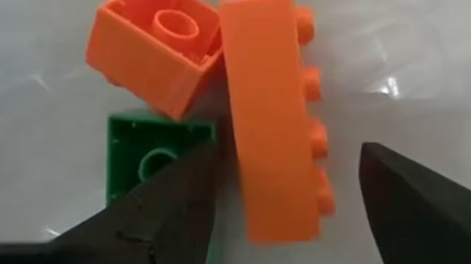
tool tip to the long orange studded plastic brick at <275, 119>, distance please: 1.2 centimeters.
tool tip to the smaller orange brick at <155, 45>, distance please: 4.6 centimeters.
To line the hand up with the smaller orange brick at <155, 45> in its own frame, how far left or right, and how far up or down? Left: 3.5 centimeters; up: 2.9 centimeters.
